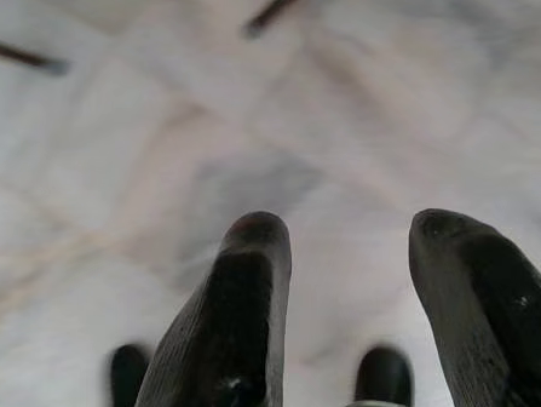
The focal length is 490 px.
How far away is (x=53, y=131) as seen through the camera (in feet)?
2.68

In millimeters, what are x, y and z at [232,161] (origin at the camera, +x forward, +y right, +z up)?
(762, -57, 64)

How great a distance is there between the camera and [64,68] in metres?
0.83

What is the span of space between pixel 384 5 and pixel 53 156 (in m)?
0.59

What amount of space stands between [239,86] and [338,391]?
481 millimetres

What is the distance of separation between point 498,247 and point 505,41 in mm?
821

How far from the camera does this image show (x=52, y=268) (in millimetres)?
752

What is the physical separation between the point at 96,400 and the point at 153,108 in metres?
0.44

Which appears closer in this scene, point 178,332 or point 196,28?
point 178,332

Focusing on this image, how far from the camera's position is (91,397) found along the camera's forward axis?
2.191ft

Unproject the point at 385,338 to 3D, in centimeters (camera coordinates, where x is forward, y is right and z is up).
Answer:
(62.5, 14.8, -17.4)

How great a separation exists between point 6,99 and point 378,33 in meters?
0.63

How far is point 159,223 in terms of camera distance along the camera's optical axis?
2.455ft

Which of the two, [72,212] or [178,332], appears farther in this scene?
[72,212]

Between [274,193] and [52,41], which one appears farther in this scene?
[52,41]

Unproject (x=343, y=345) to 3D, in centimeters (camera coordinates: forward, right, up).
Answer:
(63.1, 9.4, -18.4)

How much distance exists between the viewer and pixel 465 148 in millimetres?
716

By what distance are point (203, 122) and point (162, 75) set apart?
111mm

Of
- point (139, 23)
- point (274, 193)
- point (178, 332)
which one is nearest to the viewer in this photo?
point (178, 332)

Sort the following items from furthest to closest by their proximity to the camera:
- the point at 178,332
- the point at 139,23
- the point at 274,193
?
the point at 139,23 → the point at 274,193 → the point at 178,332

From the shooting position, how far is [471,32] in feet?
2.54

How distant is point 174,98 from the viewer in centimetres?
80.3

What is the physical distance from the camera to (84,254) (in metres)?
0.75
